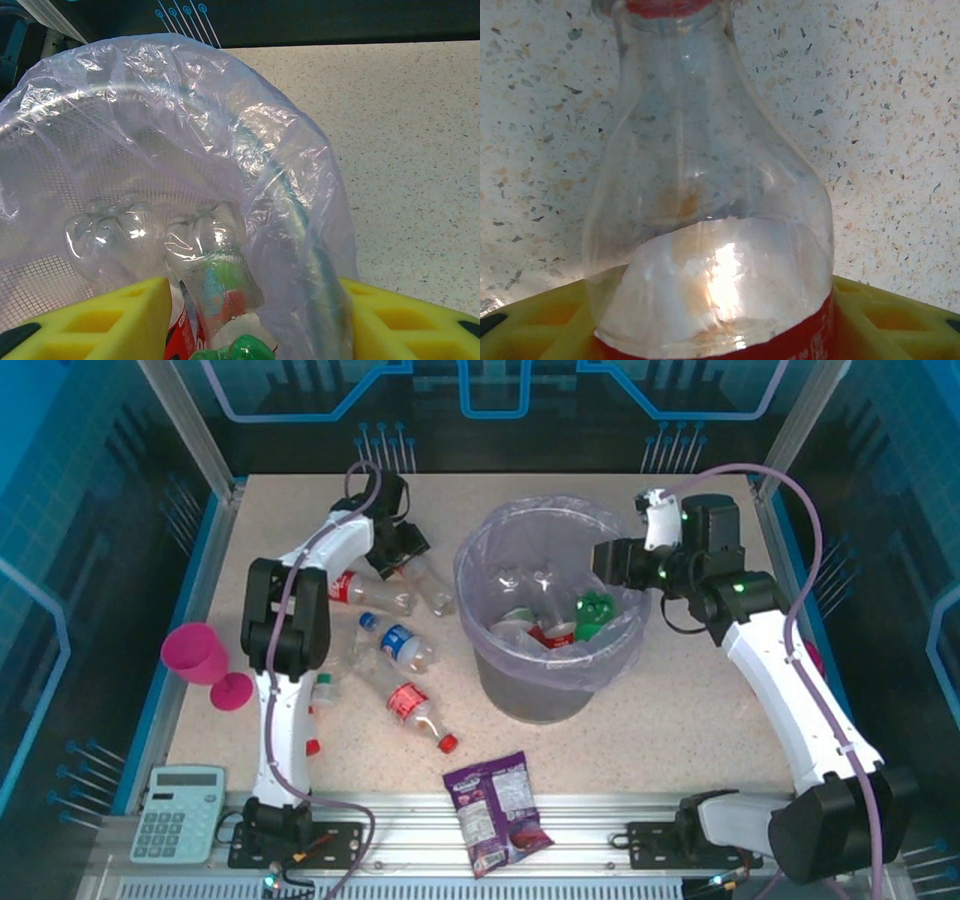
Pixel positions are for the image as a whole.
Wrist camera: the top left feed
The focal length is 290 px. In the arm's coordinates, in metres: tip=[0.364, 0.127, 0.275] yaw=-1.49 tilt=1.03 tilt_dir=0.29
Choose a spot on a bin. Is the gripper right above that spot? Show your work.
Bin: at (315, 226)
Going straight down, the gripper lands at: (329, 336)
Error right in the picture ≈ 0.025 m (measured in the arm's xy plane; from this camera angle, the point appears left of the landing spot)
Error up in the picture ≈ 0.014 m
Picture right, in the arm's axes = (cos(yaw), sin(yaw)) = (cos(-1.49), sin(-1.49)) = (0.081, -0.997)
Picture up, in the arm's axes = (-sin(yaw), cos(yaw)) = (0.997, 0.081)
Move = error right × picture right + error up × picture up = 0.025 × (0.081, -0.997) + 0.014 × (0.997, 0.081) = (0.016, -0.024) m
Goal = tip + move = (0.364, 0.127) + (0.016, -0.024) = (0.380, 0.103) m
Length of the move = √(0.016² + (-0.024)²) = 0.029 m
Lined up (within 0.02 m)? 0.029 ≥ 0.02, so no
